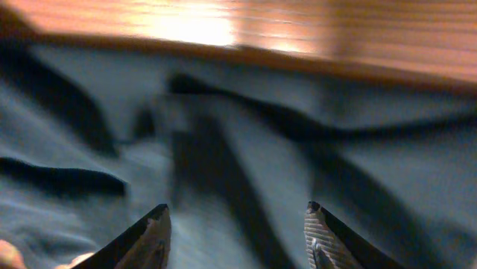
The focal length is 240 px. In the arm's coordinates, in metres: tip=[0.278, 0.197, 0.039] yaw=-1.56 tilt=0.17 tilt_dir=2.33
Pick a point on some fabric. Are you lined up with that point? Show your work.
Fabric: pixel (231, 142)
Spot straight below the gripper: (245, 161)
Offset right in the image ≈ -0.008 m
Offset up in the image ≈ 0.010 m
Image right, in the arm's axes = (cos(yaw), sin(yaw)) = (cos(-1.56), sin(-1.56)) = (0.011, -1.000)
Image up, in the arm's axes = (-sin(yaw), cos(yaw)) = (1.000, 0.011)
Move = offset right × image right + offset up × image up = -0.008 × (0.011, -1.000) + 0.010 × (1.000, 0.011) = (0.010, 0.008) m
Target = tip + move = (0.278, 0.197) + (0.010, 0.008) = (0.288, 0.205) m
Distance to move = √(0.010² + 0.008²) = 0.013 m
Lined up (within 0.02 m)? 0.013 < 0.02, so yes
